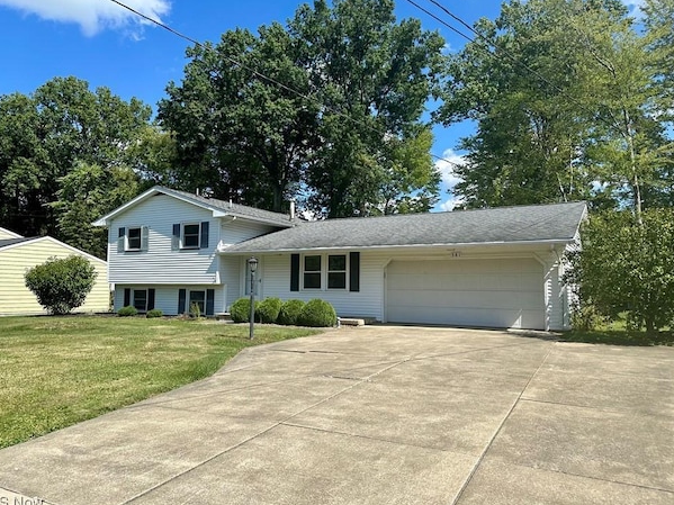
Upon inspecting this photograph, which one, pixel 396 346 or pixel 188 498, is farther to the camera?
pixel 396 346

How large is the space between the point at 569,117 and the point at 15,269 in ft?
91.8

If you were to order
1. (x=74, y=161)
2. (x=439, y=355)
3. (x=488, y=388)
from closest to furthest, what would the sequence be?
(x=488, y=388)
(x=439, y=355)
(x=74, y=161)

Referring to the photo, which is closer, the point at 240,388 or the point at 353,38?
the point at 240,388

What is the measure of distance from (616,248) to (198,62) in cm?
2738

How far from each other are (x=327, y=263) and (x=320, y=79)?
1968 cm

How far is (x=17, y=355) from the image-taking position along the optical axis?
8.46 m

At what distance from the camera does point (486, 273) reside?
540 inches

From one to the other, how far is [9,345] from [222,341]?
447 cm

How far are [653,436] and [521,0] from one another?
112 feet

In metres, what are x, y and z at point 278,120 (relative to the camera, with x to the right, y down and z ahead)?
(-3.57, -8.04, 28.02)

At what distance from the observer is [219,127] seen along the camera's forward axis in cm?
2907

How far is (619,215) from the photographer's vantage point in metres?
11.6

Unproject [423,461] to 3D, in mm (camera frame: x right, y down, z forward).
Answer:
(661, 1599, 3547)

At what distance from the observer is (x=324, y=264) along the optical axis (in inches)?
644

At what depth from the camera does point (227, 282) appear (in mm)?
17650

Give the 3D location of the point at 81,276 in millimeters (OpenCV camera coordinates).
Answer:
(-10476, 967, 18828)

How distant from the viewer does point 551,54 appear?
82.1 ft

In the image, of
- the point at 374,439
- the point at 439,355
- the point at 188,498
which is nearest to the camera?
the point at 188,498

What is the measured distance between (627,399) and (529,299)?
8.07 metres

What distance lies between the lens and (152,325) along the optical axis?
566 inches

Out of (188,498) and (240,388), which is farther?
(240,388)

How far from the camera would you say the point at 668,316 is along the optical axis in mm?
10512
